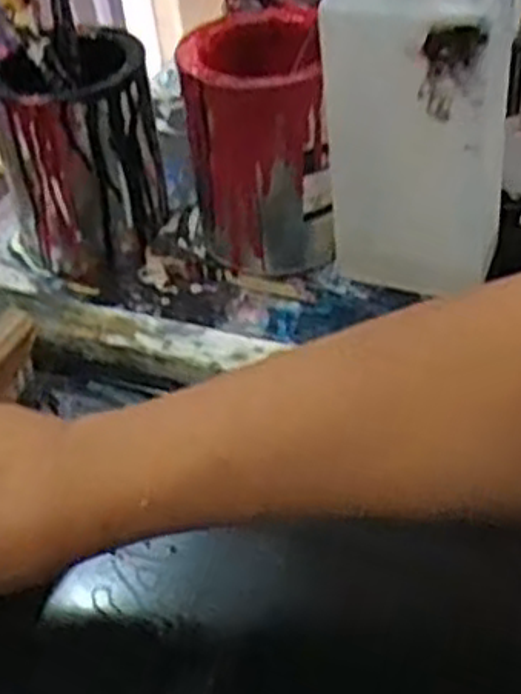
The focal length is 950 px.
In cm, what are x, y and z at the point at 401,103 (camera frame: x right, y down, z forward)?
(7.8, -13.4, 51.3)

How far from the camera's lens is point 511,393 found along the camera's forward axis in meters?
0.33

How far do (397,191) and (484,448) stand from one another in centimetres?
26.1

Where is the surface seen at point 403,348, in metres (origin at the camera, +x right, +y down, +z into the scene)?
(0.052, 0.000, 0.347)

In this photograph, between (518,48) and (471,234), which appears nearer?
(471,234)

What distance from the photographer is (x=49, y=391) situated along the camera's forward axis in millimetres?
580

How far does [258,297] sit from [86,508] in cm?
28.3

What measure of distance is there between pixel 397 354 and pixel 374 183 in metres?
0.24

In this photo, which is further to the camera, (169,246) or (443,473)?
(169,246)

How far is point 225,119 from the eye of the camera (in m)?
0.56

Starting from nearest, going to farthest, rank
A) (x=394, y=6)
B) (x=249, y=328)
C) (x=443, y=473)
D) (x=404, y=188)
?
(x=443, y=473) < (x=394, y=6) < (x=404, y=188) < (x=249, y=328)

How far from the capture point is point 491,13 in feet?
1.53

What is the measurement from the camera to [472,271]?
0.58 m

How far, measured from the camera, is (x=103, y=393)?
1.878 feet

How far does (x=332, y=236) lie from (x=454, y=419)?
0.29m

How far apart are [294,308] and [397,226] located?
0.301 ft

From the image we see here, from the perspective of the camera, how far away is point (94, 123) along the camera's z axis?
0.59 metres

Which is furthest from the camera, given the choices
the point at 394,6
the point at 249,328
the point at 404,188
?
the point at 249,328

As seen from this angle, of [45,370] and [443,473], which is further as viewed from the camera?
[45,370]

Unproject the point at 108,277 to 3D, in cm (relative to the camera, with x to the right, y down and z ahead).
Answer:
(-10.8, -5.0, 67.4)

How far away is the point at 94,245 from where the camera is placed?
2.150ft

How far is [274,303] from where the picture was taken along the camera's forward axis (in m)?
0.63

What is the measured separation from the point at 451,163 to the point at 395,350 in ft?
0.71
